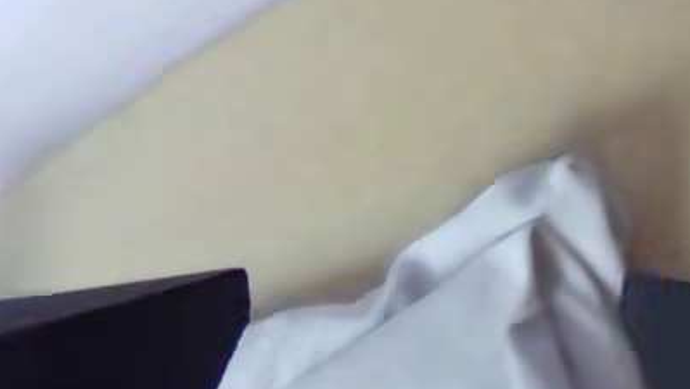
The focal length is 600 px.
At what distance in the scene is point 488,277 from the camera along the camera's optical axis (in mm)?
214

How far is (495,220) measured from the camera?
0.689 ft

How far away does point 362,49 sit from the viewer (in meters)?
0.301

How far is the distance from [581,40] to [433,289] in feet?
0.398

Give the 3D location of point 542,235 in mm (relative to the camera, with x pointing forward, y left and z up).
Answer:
(190, -65, -15)

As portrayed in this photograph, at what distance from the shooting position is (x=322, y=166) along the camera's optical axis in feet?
0.978

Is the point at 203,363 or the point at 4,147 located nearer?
the point at 203,363

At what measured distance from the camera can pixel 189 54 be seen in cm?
41.4

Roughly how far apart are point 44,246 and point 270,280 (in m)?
0.278

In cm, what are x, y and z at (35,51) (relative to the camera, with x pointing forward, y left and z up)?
(39.5, 23.6, 10.0)

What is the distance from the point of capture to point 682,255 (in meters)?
0.188

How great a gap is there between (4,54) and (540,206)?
0.399 metres

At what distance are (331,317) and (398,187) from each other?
0.221 feet

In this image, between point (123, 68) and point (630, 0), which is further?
point (123, 68)

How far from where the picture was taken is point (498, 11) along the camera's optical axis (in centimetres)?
25.7

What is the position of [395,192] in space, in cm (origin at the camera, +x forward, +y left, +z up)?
(26.8, -2.3, 0.1)

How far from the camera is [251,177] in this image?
32.7 centimetres

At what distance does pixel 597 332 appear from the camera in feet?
0.586

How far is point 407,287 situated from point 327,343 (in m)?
0.051

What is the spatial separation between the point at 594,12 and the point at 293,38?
0.569 feet

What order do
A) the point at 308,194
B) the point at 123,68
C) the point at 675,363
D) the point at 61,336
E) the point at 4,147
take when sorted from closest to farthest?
the point at 61,336 < the point at 675,363 < the point at 308,194 < the point at 123,68 < the point at 4,147

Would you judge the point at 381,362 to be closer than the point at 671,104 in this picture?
No

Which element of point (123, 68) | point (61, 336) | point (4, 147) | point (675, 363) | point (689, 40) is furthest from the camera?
point (4, 147)
